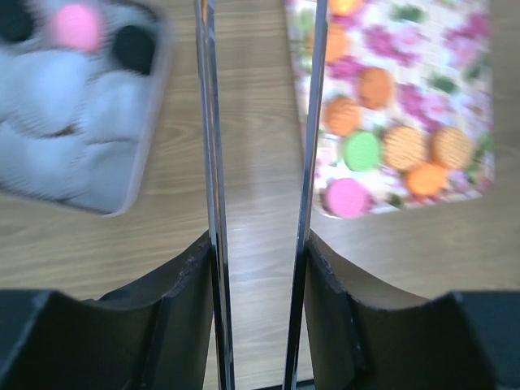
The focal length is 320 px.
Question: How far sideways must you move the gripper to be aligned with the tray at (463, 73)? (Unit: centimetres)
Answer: 23.0 centimetres right

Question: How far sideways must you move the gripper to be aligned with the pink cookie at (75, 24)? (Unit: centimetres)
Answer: 16.3 centimetres left

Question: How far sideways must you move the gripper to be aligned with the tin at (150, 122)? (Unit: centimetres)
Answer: 10.9 centimetres left

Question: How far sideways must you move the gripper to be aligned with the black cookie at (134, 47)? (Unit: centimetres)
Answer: 11.6 centimetres left

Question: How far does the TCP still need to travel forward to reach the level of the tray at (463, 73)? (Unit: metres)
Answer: 0.252 metres

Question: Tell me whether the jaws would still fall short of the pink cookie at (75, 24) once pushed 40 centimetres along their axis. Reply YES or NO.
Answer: NO

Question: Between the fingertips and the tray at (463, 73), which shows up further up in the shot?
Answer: the tray at (463, 73)

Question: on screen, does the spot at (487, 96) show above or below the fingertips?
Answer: above

